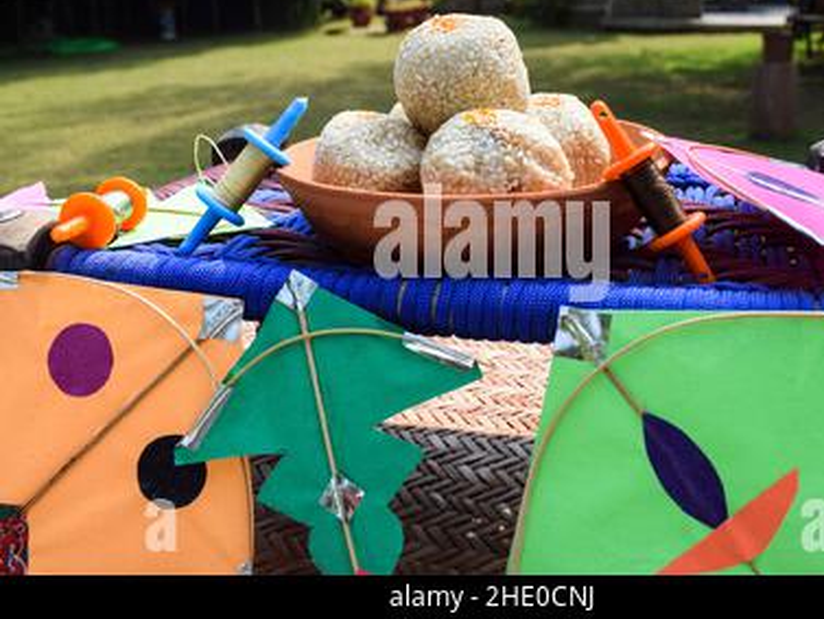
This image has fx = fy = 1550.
[request] Distance, the spot at (696, 493) to the kite spool at (654, 195)? Spell it out.
[reply] Fifteen centimetres.
[request] How far is the sesame laddu ball at (495, 156) away from the blue kite spool at (243, 176)? Spell it out.
[reply] Fourteen centimetres.
[request] Measure how far the wooden bowl at (429, 211) and the spot at (560, 438) are from each other. Spell it out.
[reply] Twelve centimetres.
